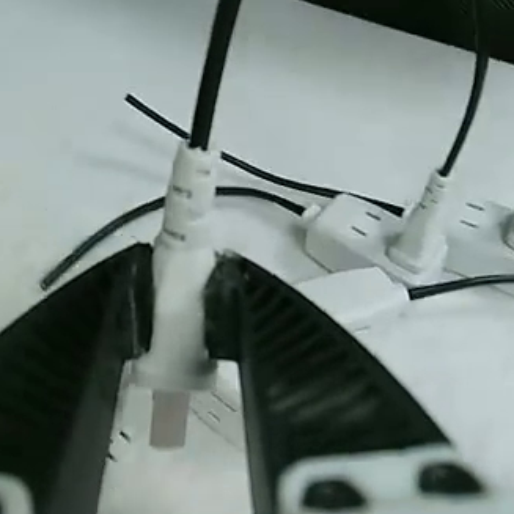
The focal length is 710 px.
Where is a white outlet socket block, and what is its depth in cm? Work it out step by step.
Location: (475, 231)
Edge pixels: (494, 203), (494, 272)
Span in pixels = 272 - 203 = 69 px
Real span ≈ 2.9 cm
Depth = focal length * real span / span in pixels = 710 * 2.9 / 69 = 29.8 cm
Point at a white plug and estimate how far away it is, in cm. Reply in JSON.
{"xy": [175, 368], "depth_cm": 13.6}
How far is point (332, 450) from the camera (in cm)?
8.2
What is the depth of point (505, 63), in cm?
42.0
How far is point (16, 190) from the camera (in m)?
0.305
